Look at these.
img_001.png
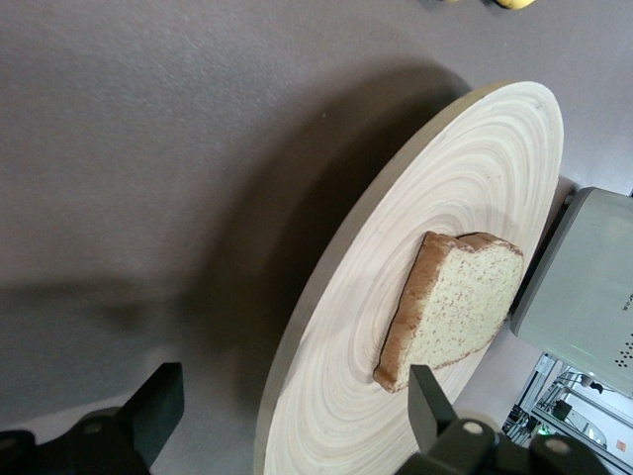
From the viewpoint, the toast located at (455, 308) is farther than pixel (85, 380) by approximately 5.1 inches.
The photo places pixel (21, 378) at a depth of 4.6 inches.
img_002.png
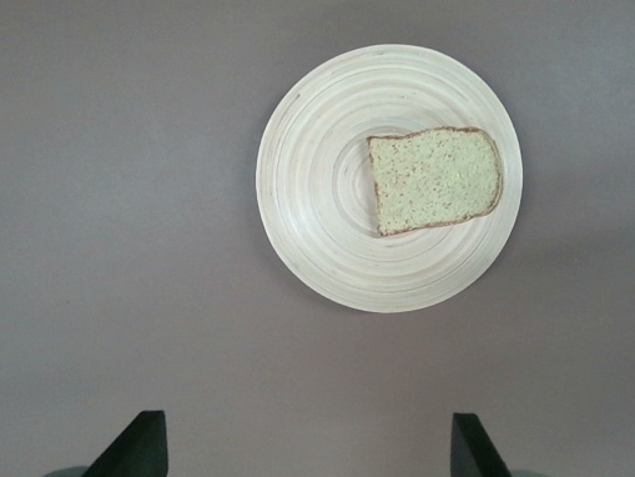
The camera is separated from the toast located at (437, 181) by 21.7 inches.
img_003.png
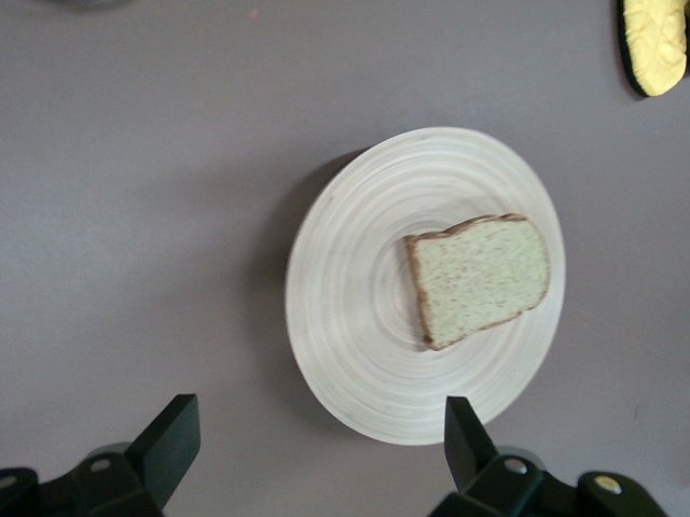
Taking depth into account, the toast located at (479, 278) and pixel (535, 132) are 7.3 inches apart.
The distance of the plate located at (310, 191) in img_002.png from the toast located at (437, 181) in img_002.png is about 5.9 inches.
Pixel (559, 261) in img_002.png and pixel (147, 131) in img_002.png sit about 20.9 inches from each other.
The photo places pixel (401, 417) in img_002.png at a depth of 24.5 inches.
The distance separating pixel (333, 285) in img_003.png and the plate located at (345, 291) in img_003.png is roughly 0.6 inches.
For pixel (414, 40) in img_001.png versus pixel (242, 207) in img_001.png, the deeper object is pixel (414, 40) in img_001.png.
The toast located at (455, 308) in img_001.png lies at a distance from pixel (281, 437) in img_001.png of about 6.0 inches.
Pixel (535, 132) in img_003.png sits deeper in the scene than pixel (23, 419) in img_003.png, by 5.7 inches.
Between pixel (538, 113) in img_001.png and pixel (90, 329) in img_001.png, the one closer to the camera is pixel (90, 329) in img_001.png.
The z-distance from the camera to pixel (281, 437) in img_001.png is 6.6 inches.
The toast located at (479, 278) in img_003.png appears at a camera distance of 16.4 inches.
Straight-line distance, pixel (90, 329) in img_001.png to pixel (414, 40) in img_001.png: 7.3 inches.
